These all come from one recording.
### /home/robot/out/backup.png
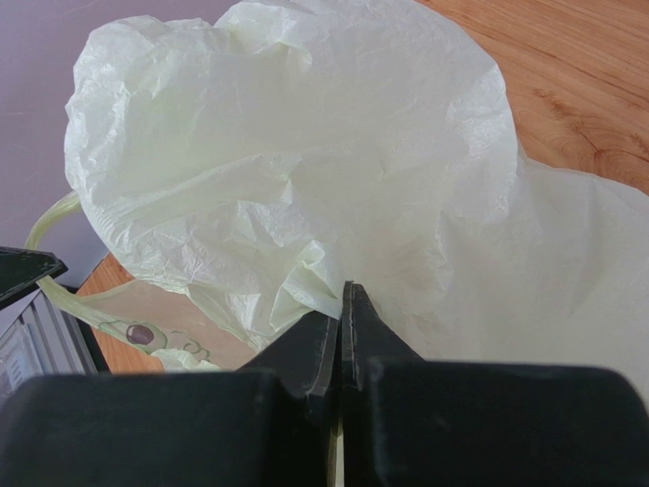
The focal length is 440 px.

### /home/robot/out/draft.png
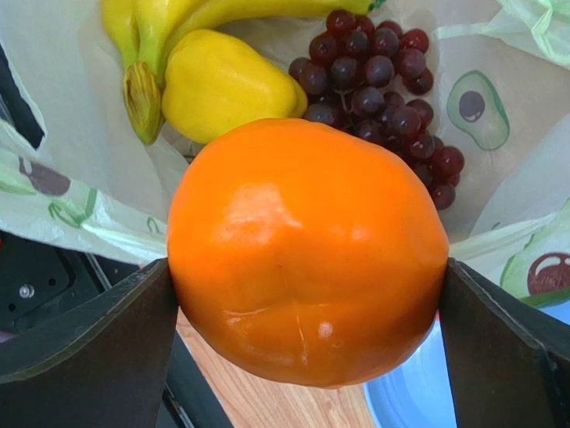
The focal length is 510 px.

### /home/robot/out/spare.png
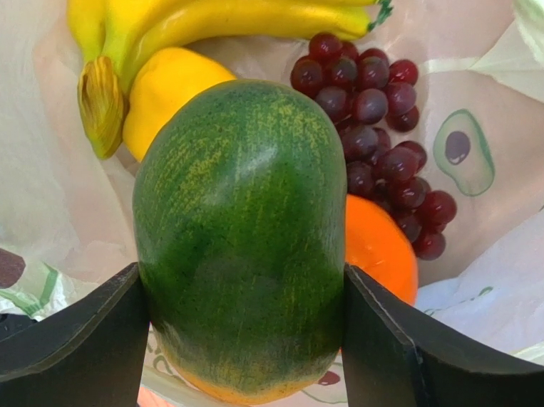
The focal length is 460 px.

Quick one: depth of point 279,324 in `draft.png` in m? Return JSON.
{"estimate_m": 0.128}
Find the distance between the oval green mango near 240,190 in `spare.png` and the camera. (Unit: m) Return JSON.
{"estimate_m": 0.102}
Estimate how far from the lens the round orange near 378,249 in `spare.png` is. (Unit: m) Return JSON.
{"estimate_m": 0.204}
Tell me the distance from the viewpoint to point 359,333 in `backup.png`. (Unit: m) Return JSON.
{"estimate_m": 0.096}
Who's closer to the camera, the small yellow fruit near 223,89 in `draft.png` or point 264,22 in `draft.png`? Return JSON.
{"estimate": "small yellow fruit near 223,89 in `draft.png`"}
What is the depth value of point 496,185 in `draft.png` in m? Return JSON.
{"estimate_m": 0.359}
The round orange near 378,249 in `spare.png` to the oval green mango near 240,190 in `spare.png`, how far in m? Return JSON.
{"estimate_m": 0.118}
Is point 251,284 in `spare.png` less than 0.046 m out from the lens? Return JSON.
{"estimate": false}
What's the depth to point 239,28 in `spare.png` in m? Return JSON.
{"estimate_m": 0.290}
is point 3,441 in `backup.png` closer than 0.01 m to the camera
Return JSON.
{"estimate": false}
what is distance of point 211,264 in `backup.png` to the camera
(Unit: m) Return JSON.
{"estimate_m": 0.150}
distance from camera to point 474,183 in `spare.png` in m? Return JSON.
{"estimate_m": 0.321}
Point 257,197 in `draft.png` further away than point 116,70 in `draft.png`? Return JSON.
{"estimate": false}
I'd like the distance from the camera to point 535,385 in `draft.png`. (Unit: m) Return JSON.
{"estimate_m": 0.078}
